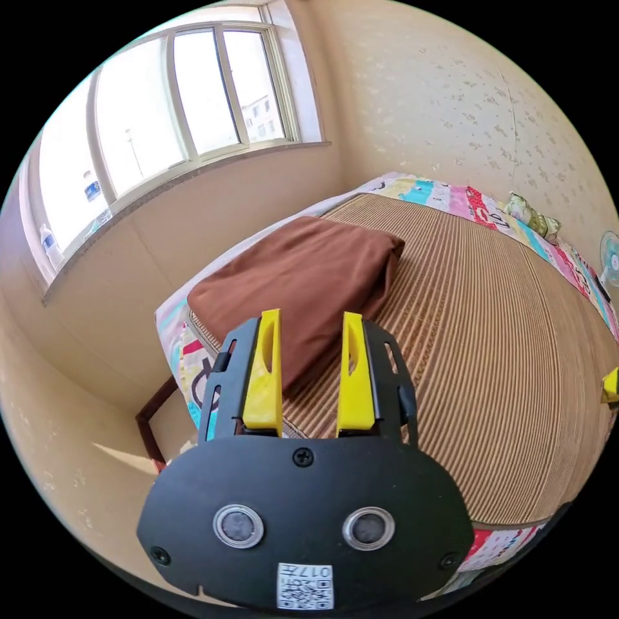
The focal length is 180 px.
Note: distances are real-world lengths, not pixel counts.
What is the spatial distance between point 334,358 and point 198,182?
934mm

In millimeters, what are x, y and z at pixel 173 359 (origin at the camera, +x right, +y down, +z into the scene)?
(-260, 83, 275)

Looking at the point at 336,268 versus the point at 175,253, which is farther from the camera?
the point at 175,253

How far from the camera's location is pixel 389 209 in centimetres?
58.7

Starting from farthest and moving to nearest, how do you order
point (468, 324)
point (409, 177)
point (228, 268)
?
point (409, 177) → point (228, 268) → point (468, 324)

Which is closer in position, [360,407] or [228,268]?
[360,407]

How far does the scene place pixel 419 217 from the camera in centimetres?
53.1

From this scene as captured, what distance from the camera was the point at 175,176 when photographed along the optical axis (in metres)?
0.505

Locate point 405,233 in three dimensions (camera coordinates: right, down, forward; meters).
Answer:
(0.269, -0.234, 0.459)

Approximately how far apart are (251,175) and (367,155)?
1.024 metres

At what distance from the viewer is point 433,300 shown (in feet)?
0.961

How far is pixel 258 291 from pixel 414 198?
86.7 cm

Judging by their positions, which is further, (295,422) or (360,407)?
(295,422)

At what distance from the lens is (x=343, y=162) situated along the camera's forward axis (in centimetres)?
126.3

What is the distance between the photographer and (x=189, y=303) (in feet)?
0.980

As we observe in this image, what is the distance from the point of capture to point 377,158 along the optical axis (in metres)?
1.105

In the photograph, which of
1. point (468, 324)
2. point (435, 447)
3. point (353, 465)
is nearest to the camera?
point (353, 465)

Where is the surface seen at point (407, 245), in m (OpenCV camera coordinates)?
(0.246, -0.181, 0.421)

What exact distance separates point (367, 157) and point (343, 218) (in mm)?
1191

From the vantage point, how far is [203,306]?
27.9 centimetres

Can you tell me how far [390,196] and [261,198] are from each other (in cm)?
70.6

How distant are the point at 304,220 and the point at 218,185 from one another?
60.8 cm

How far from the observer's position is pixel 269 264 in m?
0.358
